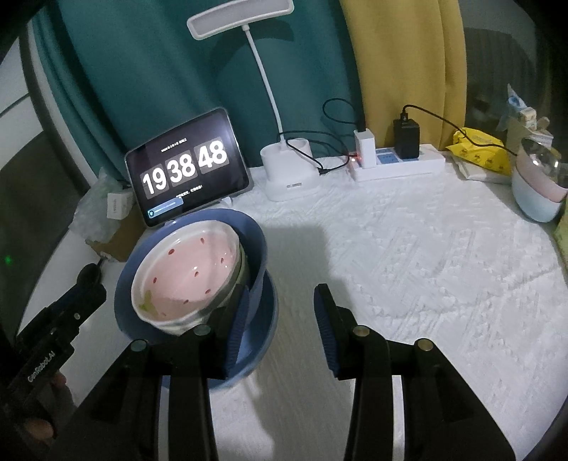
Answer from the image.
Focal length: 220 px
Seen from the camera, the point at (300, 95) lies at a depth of 13.1 inches.
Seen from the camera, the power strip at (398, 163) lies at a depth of 12.6 inches.
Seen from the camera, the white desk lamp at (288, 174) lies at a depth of 14.9 inches.
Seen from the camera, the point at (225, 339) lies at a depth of 3.0 inches.
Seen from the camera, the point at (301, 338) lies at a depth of 7.9 inches.
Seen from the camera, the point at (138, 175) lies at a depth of 14.7 inches.
